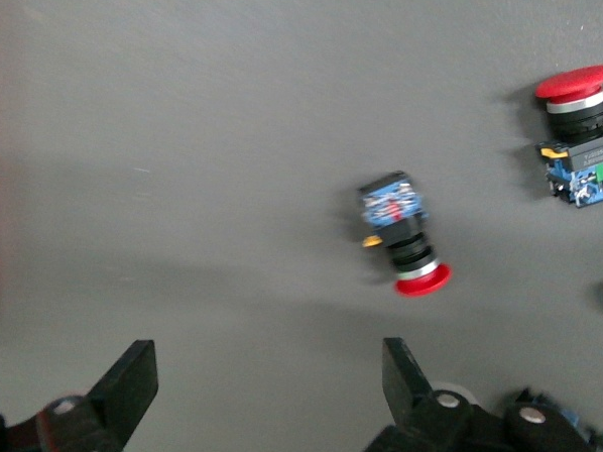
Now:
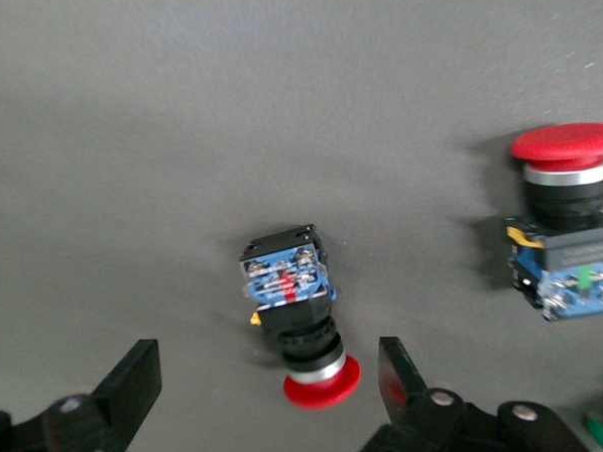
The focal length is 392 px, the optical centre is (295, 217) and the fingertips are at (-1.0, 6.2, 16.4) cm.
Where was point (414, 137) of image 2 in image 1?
[463, 98]
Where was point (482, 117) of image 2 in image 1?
[511, 76]
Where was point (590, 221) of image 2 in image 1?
[598, 132]
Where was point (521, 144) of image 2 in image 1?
[542, 88]
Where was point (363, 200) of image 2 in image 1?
[433, 147]
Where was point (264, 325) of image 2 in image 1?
[381, 238]
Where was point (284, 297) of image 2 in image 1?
[393, 217]
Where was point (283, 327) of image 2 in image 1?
[393, 239]
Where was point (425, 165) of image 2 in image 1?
[472, 117]
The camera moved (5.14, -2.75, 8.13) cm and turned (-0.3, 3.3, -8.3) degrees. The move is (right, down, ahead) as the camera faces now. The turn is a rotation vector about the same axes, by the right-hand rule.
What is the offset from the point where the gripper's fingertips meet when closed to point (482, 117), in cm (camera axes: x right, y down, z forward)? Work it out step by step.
Match in image 1: (511, 76)
Lens distortion: small, but the parallax is too slight for a reliable depth
Estimated depth: about 17.3 cm
Right of the camera = (x - centre x) * depth / focal length = (482 - 295) * 17.3 / 392 = 8.3 cm
Down from the camera = (y - centre y) * depth / focal length = (117 - 217) * 17.3 / 392 = -4.4 cm
Offset = (right, down, depth) - fingertips = (8.3, -4.4, 17.3) - (-1.0, 6.2, 16.4) = (9.3, -10.6, 0.9) cm
Between the fingers? no
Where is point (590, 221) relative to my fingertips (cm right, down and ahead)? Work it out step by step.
Match in image 1: (598, 132)
Lens distortion: small
With the camera's turn undone = (598, 132) rotated by (0.3, -3.3, 8.3) degrees = (572, 175)
Shift in y = 175 - 221 = -46 px
Pixels from centre = 175 - 217 = -42 px
Depth = (focal length * move down - pixels from centre * move ahead) / shift = (392 * (-2.75) - (-42) * 8.13) / (-46) = (-1078 - (-341.46)) / (-46) = -736.54 / (-46) = 16.0 cm
Right of the camera: about 12.2 cm
Down from the camera: about 0.2 cm
Offset = (right, down, depth) - fingertips = (12.2, 0.2, 16.0) - (-1.0, 6.2, 16.4) = (13.2, -6.0, -0.4) cm
Between the fingers? no
